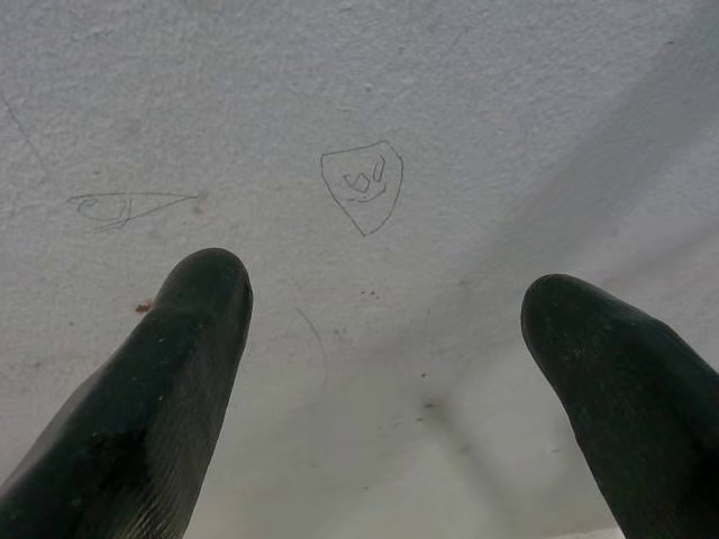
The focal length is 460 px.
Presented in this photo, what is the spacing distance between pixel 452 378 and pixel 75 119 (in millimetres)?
247

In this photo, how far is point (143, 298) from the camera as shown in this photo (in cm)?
20.7

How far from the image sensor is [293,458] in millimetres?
337

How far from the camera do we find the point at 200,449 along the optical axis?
72 mm

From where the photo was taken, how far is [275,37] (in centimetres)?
14.3

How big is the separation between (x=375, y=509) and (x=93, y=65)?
1.411 feet

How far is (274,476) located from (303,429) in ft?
0.237

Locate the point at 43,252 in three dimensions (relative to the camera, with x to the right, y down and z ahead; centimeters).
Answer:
(-12.6, -0.8, 18.2)

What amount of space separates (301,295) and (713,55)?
0.195 metres

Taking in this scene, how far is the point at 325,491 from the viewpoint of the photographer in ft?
1.275

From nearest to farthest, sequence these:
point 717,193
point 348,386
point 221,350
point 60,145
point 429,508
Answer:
point 221,350, point 60,145, point 717,193, point 348,386, point 429,508

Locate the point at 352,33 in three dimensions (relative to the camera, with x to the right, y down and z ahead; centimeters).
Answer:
(-0.2, -7.7, 14.6)

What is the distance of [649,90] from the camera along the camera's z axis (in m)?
0.177

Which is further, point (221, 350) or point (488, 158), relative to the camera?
point (488, 158)

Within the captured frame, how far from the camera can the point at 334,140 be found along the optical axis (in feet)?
0.560

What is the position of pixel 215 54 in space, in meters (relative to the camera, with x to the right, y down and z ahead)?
(-0.045, -0.068, 0.143)

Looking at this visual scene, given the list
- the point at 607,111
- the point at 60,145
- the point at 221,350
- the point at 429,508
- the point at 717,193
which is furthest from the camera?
the point at 429,508

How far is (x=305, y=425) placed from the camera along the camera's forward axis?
1.005ft

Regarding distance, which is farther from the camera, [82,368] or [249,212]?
[82,368]

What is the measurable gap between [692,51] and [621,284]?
0.132m

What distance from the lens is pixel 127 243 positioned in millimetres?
186

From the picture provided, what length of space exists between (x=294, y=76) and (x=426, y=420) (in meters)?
0.261
